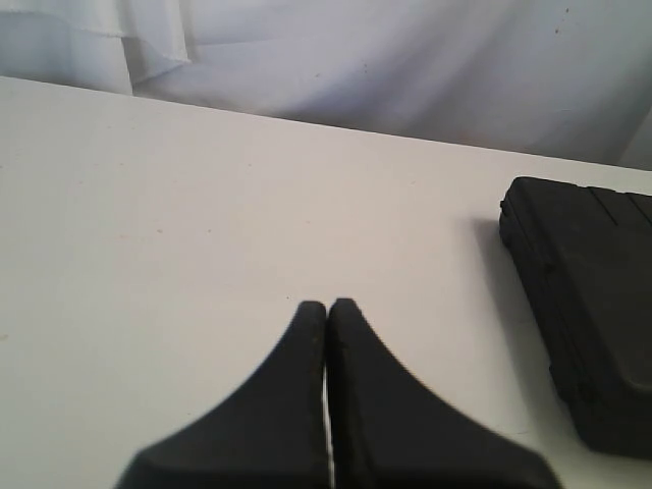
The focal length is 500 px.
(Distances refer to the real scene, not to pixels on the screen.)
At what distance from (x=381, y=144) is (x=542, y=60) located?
0.30m

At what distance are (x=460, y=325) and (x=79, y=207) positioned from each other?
34.8cm

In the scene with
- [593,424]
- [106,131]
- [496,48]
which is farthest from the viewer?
[496,48]

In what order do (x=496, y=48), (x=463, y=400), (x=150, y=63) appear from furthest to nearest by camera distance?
(x=150, y=63), (x=496, y=48), (x=463, y=400)

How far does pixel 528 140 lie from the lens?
0.81 metres

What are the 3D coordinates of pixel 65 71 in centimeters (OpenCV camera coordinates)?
(-39.8, -23.1, 78.0)

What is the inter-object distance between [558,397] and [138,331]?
288 millimetres

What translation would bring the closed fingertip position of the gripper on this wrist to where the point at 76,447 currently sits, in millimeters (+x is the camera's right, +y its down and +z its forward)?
(-136, 91, 156)

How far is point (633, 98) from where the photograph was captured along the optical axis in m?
0.76

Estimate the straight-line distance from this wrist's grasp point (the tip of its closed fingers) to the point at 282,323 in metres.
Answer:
0.25

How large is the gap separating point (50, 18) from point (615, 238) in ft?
2.55

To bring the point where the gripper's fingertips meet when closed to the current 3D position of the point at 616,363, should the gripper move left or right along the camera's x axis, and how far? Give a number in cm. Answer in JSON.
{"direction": "right", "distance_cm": 16.4}

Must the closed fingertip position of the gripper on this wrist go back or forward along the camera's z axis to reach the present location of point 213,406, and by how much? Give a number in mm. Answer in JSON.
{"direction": "forward", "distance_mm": 186}

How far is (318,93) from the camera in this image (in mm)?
783

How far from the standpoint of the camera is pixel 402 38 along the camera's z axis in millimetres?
731

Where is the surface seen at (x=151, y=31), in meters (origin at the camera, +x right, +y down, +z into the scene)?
(-0.257, -0.284, 0.752)

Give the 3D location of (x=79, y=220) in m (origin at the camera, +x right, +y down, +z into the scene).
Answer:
(-0.215, -0.001, 0.444)

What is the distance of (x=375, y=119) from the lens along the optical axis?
0.80 m

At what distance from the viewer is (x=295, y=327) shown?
100 millimetres

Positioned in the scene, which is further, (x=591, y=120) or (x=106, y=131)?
(x=591, y=120)

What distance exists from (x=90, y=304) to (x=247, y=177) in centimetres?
22.2

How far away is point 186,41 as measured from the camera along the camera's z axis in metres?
0.77

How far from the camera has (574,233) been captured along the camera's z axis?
398 millimetres

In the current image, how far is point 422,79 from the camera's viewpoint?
0.76 m

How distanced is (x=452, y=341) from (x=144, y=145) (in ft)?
1.32

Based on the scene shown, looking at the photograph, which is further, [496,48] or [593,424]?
[496,48]

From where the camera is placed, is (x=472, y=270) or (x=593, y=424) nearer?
(x=593, y=424)
